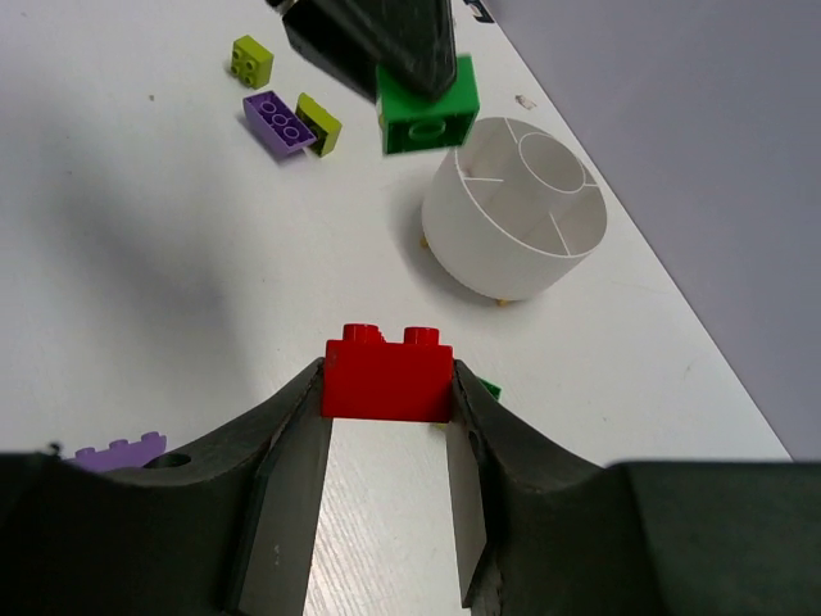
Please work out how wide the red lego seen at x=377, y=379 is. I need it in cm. 1.8 cm
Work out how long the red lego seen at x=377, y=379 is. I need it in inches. 1.2 in
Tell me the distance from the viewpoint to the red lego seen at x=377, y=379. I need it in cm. 12.2 cm
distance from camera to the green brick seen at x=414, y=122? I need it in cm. 16.5 cm
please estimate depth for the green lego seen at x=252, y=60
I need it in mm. 453 mm
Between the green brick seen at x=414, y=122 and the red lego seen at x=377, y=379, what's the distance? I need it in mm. 90 mm
